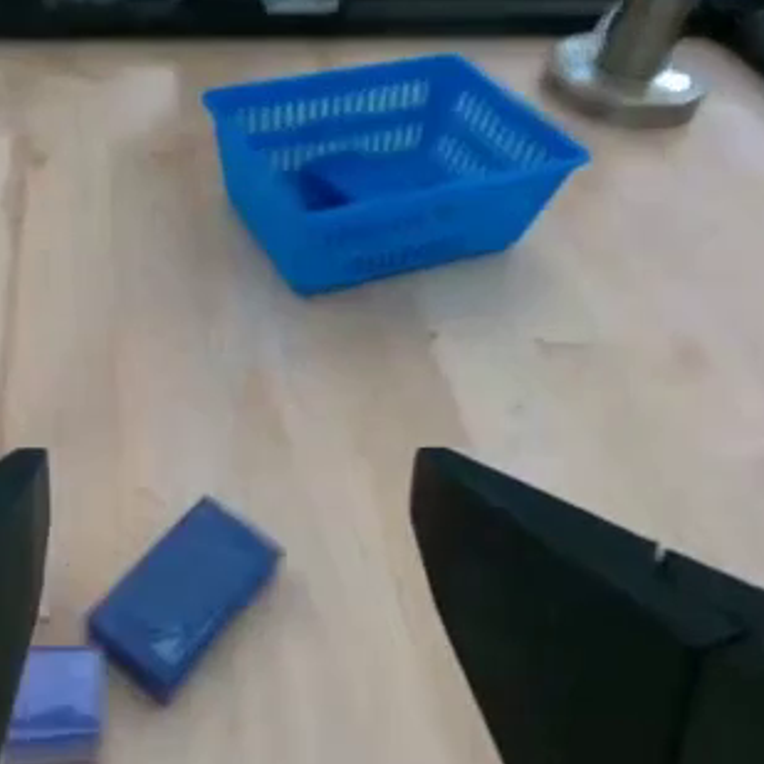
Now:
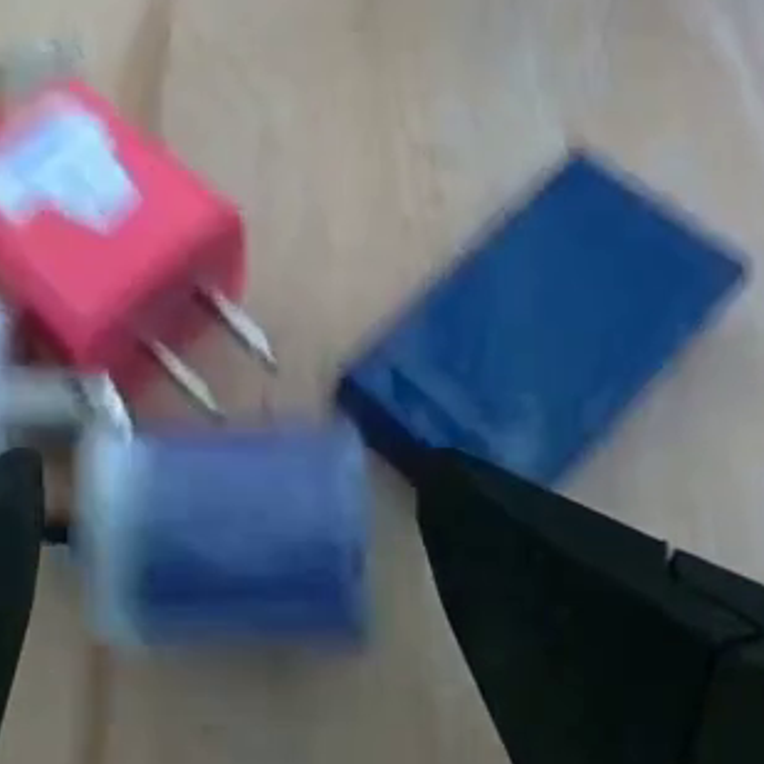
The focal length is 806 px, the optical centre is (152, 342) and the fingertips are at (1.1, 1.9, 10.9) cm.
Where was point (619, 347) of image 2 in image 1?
[218, 597]
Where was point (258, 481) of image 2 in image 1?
[42, 676]
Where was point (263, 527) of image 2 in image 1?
[46, 703]
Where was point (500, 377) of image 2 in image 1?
[163, 614]
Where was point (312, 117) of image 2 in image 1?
[80, 478]
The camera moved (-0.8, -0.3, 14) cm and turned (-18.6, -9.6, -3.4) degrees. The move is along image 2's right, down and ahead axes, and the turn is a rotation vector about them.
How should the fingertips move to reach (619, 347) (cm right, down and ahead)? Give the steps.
Match in image 1: (218, 597)
Lens distortion: small
With the camera's turn undone = (218, 597) rotated by (18.6, 9.6, 3.4) degrees = (344, 337)
Disparity in x = 344 - 619 = -275 px
Pixels from centre = 344 - 152 = 192 px
Depth = (focal length * move right - pixels from centre * move ahead) / disparity = (806 * (-0.8) - 192 * 14) / (-275) = (-644.8 - 2688) / (-275) = -3332.8 / (-275) = 12.1 cm
Right of the camera = (x - centre x) * depth / focal length = (619 - 152) * 12.1 / 806 = 7.0 cm
Down from the camera = (y - centre y) * depth / focal length = (347 - 342) * 12.1 / 806 = 0.1 cm
From the fingertips = (right, down, depth) - fingertips = (7.0, 0.1, 12.1) - (1.1, 1.9, 10.9) = (5.9, -1.8, 1.2) cm
Is that point where the fingertips would close? no
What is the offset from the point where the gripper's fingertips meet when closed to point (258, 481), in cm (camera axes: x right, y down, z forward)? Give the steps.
Match in image 1: (42, 676)
Lens distortion: small
With the camera's turn undone = (42, 676) rotated by (18.6, 9.6, 3.4) degrees = (171, 392)
Disparity in y = 392 - 481 = -89 px
Pixels from centre = 392 - 342 = 50 px
Depth = (focal length * move down - pixels from centre * move ahead) / disparity = (806 * (-0.3) - 50 * 14) / (-89) = (-241.8 - 700) / (-89) = -941.8 / (-89) = 10.6 cm
Right of the camera = (x - centre x) * depth / focal length = (258 - 152) * 10.6 / 806 = 1.4 cm
Down from the camera = (y - centre y) * depth / focal length = (481 - 342) * 10.6 / 806 = 1.8 cm
From the fingertips = (right, down, depth) - fingertips = (1.4, 1.8, 10.6) - (1.1, 1.9, 10.9) = (0.3, -0.1, -0.3) cm
Is that point where the fingertips would close? yes
